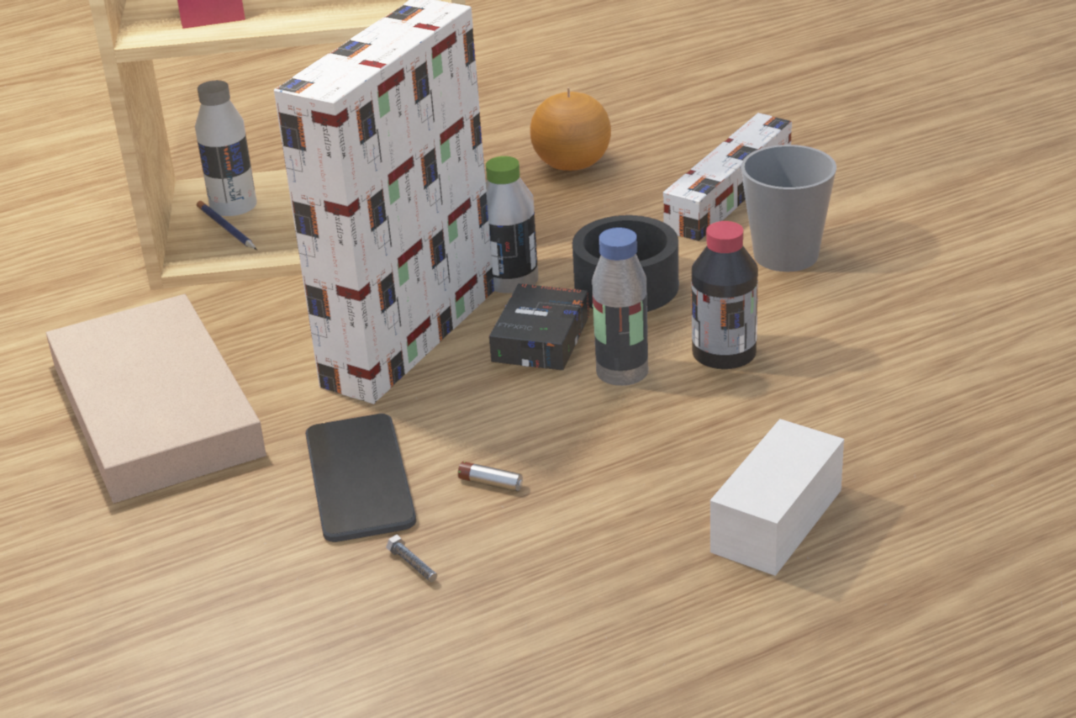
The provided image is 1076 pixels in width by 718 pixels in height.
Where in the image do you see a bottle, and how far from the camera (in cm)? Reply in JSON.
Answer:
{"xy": [725, 300], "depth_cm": 142.0}

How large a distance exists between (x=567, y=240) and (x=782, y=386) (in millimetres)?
311

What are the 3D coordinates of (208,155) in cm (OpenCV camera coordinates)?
(-31.9, -19.7, 167.0)

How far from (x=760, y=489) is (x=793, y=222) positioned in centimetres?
37.7

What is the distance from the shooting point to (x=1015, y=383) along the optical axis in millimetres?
1419

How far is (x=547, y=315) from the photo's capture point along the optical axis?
1.492 metres

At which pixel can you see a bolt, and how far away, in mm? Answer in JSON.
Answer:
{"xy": [410, 557], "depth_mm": 1264}

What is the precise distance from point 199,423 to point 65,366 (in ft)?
0.520

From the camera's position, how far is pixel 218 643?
1.213 metres

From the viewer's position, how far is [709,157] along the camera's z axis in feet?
5.520

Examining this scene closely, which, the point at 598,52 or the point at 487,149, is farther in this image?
the point at 598,52

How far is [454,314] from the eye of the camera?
1.527 meters

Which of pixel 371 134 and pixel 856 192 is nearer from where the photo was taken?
pixel 371 134

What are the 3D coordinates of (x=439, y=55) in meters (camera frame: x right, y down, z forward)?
(-0.080, -0.247, 1.402)

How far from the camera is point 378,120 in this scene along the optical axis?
1.348 m

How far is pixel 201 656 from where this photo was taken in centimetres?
120.3

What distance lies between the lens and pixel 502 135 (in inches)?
72.64

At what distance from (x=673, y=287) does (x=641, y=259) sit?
6.4 centimetres

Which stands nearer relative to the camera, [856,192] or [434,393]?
[434,393]
